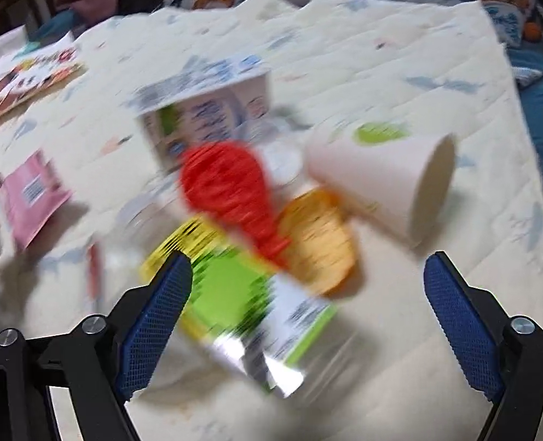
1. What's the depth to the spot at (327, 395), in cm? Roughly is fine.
About 17 cm.
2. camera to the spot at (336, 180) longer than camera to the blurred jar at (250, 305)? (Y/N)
Y.
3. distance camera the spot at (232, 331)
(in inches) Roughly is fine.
6 in, roughly.
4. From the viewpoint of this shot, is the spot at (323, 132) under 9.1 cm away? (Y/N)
N.
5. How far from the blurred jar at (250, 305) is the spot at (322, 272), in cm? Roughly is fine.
roughly 6 cm
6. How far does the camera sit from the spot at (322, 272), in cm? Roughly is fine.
About 19 cm from the camera.
